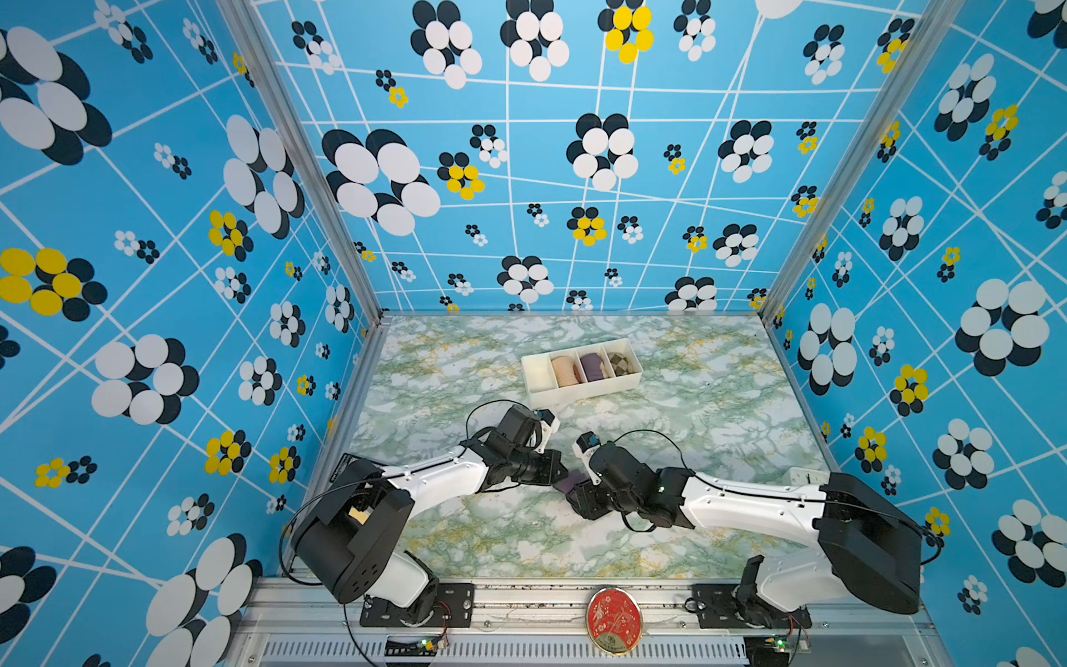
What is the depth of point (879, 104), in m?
0.802
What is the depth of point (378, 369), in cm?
110.0
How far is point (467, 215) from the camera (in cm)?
101.6
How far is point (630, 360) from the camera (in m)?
1.055
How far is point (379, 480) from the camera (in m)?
0.488
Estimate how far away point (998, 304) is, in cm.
62.3
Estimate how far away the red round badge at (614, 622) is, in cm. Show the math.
Endpoints: (586, 622), (642, 622)
Actual span ≈ 9.7 cm
Span in pixels = 642 - 586 = 56 px
Focal length ≈ 410 px
Distance from the camera = focal length * actual span / span in pixels = 410 * 9.7 / 56 = 71.0 cm
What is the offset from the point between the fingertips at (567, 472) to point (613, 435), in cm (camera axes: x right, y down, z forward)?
11.6, -5.5, 11.2
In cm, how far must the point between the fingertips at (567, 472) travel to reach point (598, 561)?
17.7
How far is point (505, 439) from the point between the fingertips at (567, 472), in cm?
22.0
